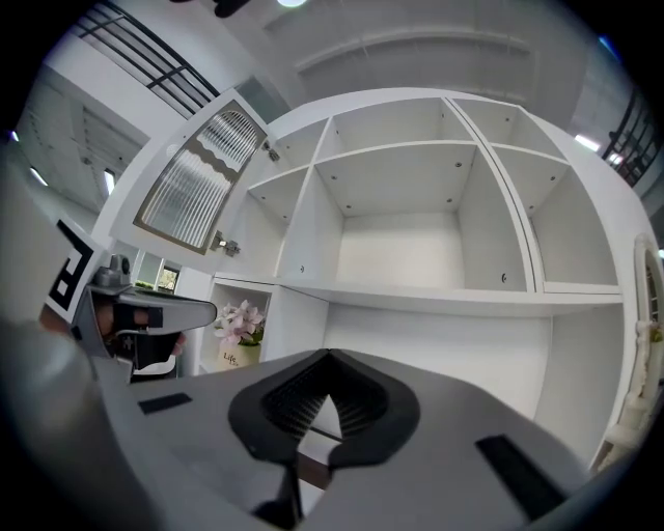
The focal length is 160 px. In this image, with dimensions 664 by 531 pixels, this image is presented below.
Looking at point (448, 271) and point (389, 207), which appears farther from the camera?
point (389, 207)

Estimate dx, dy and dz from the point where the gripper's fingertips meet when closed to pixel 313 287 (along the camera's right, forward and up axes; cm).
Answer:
(-2.1, 13.9, 2.4)

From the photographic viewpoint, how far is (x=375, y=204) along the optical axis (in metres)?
0.47

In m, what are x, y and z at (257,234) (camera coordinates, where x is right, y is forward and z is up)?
(-0.275, 0.544, 0.128)

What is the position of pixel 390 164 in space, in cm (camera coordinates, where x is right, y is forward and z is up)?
(13.9, 31.9, 25.0)

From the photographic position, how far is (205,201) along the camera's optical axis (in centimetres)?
35.8

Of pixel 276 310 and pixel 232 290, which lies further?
pixel 232 290

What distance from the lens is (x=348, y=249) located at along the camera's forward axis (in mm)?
523

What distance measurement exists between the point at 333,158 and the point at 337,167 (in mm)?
27

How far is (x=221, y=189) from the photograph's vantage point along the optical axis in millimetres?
395

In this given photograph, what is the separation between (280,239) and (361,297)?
518mm

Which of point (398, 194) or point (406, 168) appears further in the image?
point (398, 194)

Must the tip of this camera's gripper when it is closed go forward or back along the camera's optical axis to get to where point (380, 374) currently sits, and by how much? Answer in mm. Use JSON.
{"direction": "back", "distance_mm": 39}

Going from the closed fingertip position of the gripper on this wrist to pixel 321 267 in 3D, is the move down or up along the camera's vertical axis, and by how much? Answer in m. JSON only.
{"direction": "up", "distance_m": 0.059}

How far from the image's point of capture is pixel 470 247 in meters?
0.32

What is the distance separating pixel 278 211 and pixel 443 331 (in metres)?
0.68

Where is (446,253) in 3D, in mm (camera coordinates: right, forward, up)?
(328, 389, 45)

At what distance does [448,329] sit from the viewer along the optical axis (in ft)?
1.08

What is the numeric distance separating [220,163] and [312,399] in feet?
1.99

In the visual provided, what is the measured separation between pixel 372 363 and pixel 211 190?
21.86 inches

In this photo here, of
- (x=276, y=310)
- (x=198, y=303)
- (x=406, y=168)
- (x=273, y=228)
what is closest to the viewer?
(x=198, y=303)

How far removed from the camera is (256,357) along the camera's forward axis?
0.36 meters

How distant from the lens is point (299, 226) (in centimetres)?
32.2

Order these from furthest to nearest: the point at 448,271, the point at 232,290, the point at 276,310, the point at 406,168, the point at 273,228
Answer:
the point at 273,228 > the point at 232,290 > the point at 448,271 > the point at 406,168 > the point at 276,310

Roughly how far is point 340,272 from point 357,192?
25.3 cm

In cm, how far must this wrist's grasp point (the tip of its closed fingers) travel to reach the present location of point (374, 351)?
34.6

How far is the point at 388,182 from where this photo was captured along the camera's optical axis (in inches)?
14.68
